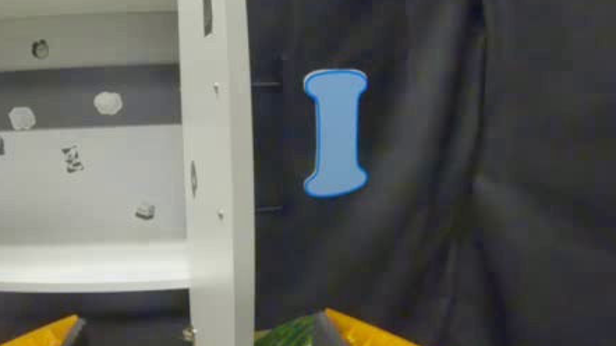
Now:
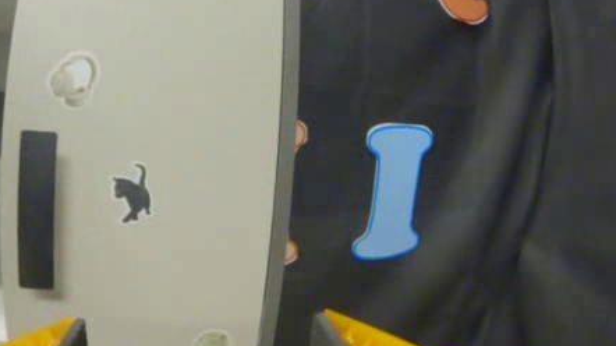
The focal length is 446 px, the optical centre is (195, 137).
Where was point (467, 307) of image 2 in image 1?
[427, 240]
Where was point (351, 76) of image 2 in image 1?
[283, 31]
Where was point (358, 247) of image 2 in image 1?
[309, 186]
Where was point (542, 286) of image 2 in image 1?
[499, 216]
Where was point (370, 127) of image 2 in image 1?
[305, 74]
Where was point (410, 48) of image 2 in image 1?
[337, 2]
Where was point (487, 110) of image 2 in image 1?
[419, 54]
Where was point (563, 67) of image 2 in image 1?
[492, 10]
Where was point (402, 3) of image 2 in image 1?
out of view
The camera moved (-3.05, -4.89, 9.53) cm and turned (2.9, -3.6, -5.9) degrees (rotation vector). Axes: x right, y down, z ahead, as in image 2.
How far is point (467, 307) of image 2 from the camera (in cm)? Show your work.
Same point in image 1: (427, 240)
Lens distortion: too large to triangulate
Estimated depth ≈ 86.0 cm
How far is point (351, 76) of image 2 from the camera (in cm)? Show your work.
Same point in image 1: (283, 31)
Lens distortion: too large to triangulate
Estimated depth ≈ 79.4 cm
